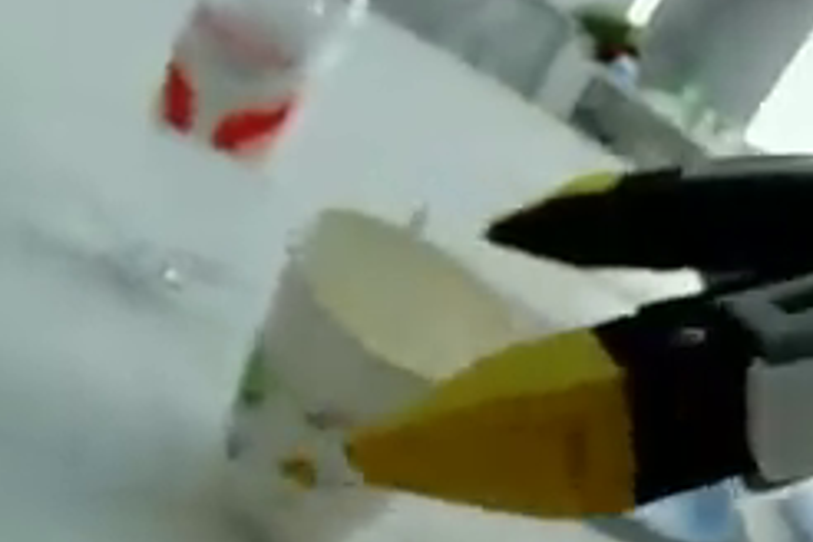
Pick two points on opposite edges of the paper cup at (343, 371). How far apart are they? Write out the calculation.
True size ~ 9.4 cm
Endpoints: (232, 508), (441, 252)
Apparent size = sqrt((441 - 232)**2 + (508 - 252)**2) = 330 px
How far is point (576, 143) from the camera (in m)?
1.007
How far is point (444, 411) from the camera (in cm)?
11.4
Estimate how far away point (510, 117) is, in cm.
89.1
